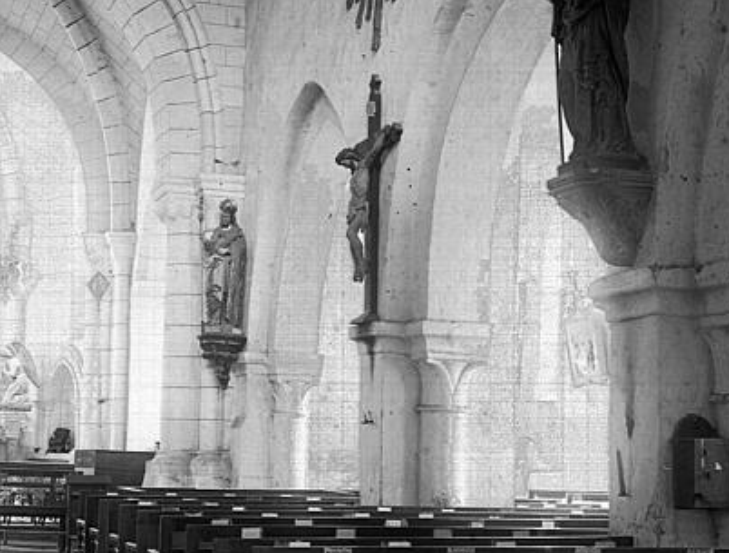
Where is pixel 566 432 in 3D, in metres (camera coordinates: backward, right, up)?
(-19.39, 2.49, -1.92)

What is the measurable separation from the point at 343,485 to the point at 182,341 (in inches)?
89.2

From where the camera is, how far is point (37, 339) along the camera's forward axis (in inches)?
1057

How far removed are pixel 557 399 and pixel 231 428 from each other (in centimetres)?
505

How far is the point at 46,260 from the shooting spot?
27.0 m

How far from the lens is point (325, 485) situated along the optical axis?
52.8ft

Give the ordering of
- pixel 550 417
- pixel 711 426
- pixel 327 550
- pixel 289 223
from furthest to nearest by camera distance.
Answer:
pixel 550 417
pixel 289 223
pixel 711 426
pixel 327 550

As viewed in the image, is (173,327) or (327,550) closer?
(327,550)

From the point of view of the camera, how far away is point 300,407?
1527 centimetres

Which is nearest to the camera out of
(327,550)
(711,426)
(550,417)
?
(327,550)

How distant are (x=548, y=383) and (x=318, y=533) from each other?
13008 mm

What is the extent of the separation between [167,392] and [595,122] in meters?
9.77

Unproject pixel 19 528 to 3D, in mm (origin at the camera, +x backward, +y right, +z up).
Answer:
(-15161, -3363, -2455)

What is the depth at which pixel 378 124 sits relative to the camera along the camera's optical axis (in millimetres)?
11679

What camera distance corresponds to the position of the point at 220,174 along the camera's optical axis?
1619 centimetres

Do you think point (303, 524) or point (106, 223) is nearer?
point (303, 524)

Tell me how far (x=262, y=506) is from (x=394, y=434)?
6.22 ft

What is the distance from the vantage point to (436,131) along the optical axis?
11.0 metres

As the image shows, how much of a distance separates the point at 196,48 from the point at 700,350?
1021 centimetres

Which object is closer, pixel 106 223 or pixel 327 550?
pixel 327 550

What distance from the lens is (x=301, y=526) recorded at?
693 centimetres

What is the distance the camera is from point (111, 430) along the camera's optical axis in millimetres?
21040

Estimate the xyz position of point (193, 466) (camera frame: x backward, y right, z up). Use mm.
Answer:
(-16007, -1756, -1951)
